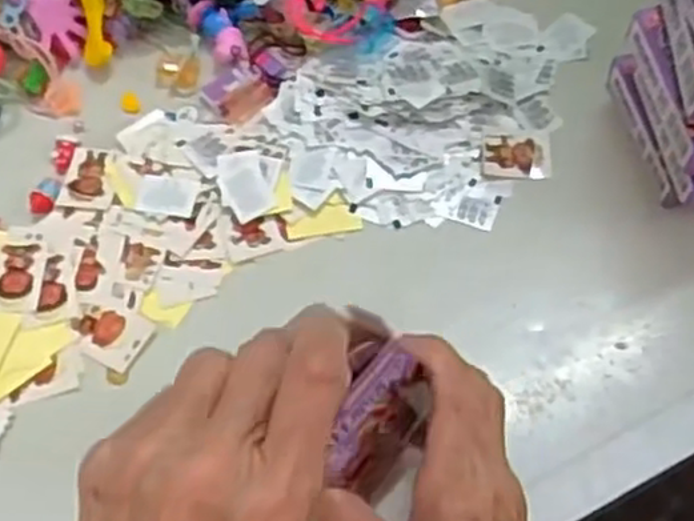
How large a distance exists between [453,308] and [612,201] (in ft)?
0.37

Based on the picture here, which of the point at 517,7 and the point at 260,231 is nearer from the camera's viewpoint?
the point at 260,231

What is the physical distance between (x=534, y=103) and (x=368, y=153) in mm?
106

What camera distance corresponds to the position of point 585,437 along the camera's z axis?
1.444ft

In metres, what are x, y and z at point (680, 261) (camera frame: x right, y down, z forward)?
(0.182, 0.001, 0.476)

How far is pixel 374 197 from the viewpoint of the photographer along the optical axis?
1.629 ft

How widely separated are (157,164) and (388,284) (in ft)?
0.49

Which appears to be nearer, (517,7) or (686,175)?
(686,175)

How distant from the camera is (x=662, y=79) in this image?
446 millimetres

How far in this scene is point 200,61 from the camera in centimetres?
54.5

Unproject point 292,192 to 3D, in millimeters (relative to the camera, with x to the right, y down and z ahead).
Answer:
(-30, -38, 497)

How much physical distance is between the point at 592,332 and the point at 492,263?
0.214ft

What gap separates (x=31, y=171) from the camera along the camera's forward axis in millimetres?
526

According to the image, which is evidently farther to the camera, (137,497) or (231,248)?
(231,248)

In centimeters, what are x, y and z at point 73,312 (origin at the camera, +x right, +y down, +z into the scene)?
(-14.3, 2.7, 47.3)

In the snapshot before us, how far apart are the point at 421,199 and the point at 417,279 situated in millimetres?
49

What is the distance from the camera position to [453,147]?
505 millimetres

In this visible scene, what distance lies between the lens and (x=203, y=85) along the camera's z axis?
53.7 centimetres

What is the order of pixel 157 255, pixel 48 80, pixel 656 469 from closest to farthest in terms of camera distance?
pixel 656 469 → pixel 157 255 → pixel 48 80

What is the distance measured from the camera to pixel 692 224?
480 millimetres

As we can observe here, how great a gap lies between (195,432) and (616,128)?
0.34 meters

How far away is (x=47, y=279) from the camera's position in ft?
1.57

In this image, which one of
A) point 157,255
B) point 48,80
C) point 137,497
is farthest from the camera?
point 48,80
